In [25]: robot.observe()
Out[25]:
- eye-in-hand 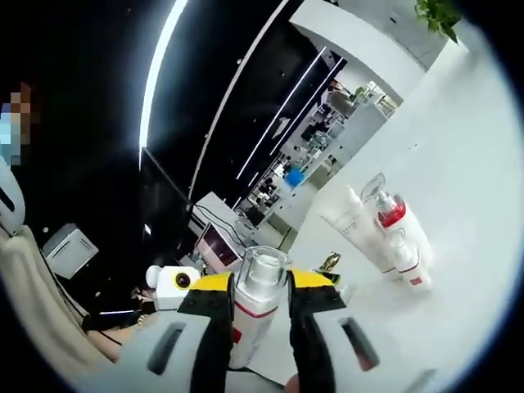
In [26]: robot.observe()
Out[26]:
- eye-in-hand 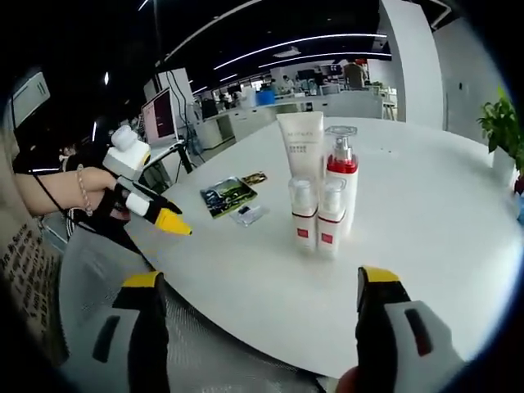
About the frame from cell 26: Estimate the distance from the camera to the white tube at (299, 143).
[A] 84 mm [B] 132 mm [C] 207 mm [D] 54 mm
[C] 207 mm
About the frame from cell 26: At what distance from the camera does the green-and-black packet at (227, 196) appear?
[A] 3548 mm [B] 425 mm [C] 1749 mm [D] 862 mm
[B] 425 mm
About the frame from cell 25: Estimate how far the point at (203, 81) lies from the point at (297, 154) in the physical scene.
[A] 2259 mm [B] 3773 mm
[B] 3773 mm
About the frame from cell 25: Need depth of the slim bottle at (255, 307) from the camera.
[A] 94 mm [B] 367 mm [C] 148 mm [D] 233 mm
[A] 94 mm
